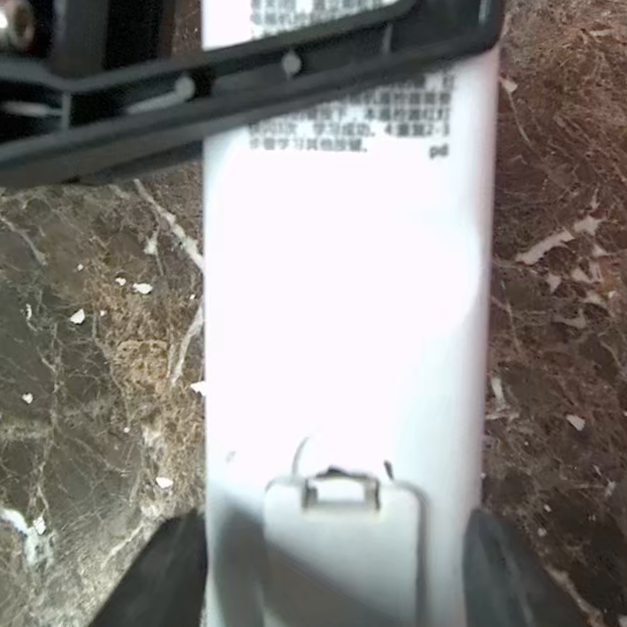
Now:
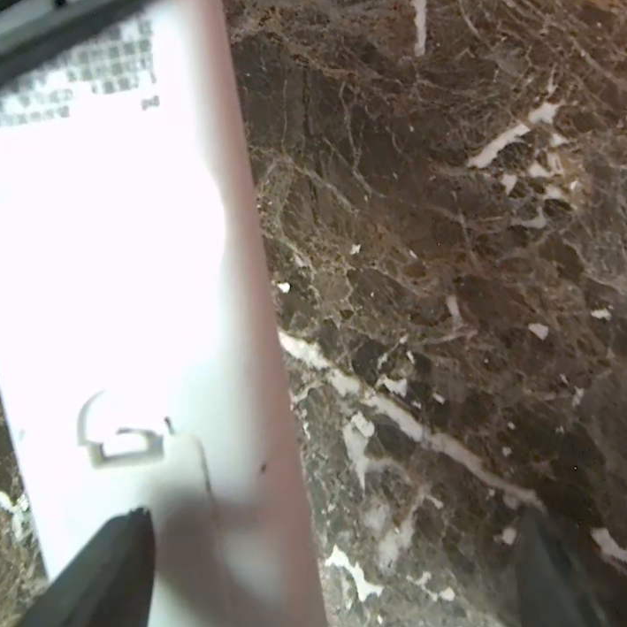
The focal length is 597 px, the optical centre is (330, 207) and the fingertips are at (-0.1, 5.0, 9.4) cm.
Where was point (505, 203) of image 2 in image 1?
[549, 300]
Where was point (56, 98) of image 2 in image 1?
[350, 131]
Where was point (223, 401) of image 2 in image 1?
[444, 456]
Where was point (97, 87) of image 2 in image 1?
[392, 128]
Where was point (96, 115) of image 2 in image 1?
[384, 154]
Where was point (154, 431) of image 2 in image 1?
[371, 477]
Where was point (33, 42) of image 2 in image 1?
[362, 76]
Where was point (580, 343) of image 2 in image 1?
[613, 439]
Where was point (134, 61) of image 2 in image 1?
[432, 110]
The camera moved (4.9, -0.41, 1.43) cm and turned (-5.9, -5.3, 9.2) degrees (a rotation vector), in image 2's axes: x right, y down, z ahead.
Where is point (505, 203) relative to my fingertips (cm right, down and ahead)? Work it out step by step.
In image 1: (549, 300)
Lens distortion: small
Without the rotation = (549, 300) rotated by (5.9, 5.3, -9.2) degrees = (620, 199)
Parallax in x = 620 - 505 = 115 px
Pixels from centre = 620 - 330 = 290 px
Depth = (focal length * move right - pixels from centre * move ahead) / parallax = (597 * 4.9 - 290 * 1.43) / 115 = (2925.3 - 414.7) / 115 = 2510.6 / 115 = 21.8 cm
Right of the camera = (x - centre x) * depth / focal length = (505 - 330) * 21.8 / 597 = 6.4 cm
Down from the camera = (y - centre y) * depth / focal length = (203 - 207) * 21.8 / 597 = -0.1 cm
Offset = (right, down, depth) - fingertips = (6.4, -0.1, 21.8) - (-0.1, 5.0, 9.4) = (6.5, -5.1, 12.4) cm
Between the fingers? no
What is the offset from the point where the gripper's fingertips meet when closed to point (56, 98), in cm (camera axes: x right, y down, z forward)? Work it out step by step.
In image 1: (350, 131)
Lens distortion: small
Without the rotation = (350, 131) rotated by (5.9, 5.3, -9.2) degrees = (389, 60)
Parallax in x = 389 - 56 = 333 px
Pixels from centre = 389 - 330 = 59 px
Depth = (focal length * move right - pixels from centre * move ahead) / parallax = (597 * 4.9 - 59 * 1.43) / 333 = (2925.3 - 84.37) / 333 = 2840.93 / 333 = 8.5 cm
Right of the camera = (x - centre x) * depth / focal length = (56 - 330) * 8.5 / 597 = -3.9 cm
Down from the camera = (y - centre y) * depth / focal length = (98 - 207) * 8.5 / 597 = -1.6 cm
Offset = (right, down, depth) - fingertips = (-3.9, -1.6, 8.5) - (-0.1, 5.0, 9.4) = (-3.8, -6.6, -0.9) cm
Between the fingers? no
